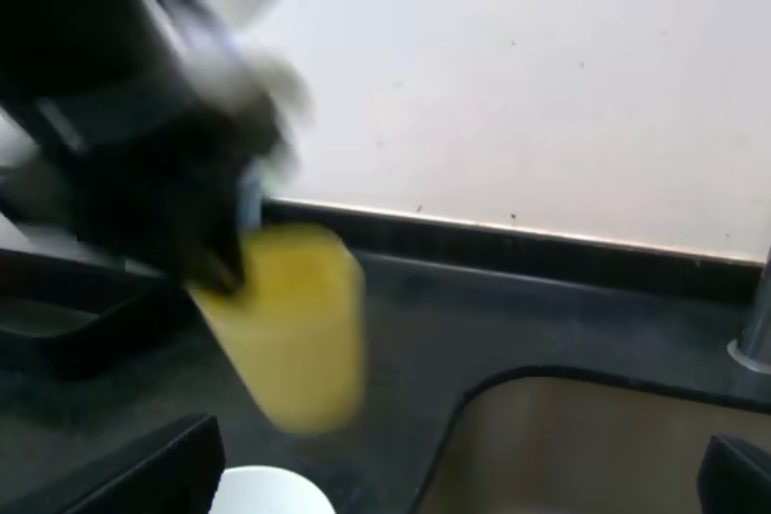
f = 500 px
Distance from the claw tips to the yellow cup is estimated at 155 mm.
